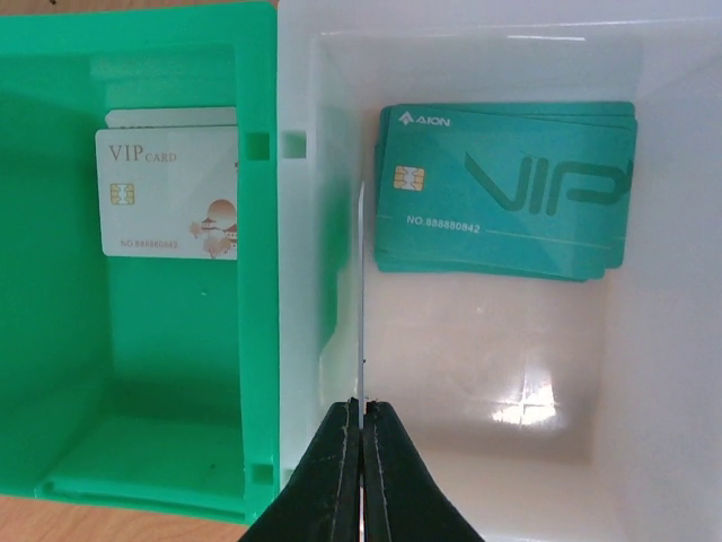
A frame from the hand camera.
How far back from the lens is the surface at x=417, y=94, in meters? 0.152 meters
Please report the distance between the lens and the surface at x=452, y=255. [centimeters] 16.9 centimeters
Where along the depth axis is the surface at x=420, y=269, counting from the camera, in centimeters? 17.6 centimeters
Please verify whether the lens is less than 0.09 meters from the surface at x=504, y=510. no
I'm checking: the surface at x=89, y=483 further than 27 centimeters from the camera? no
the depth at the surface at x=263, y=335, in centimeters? 11.7 centimeters
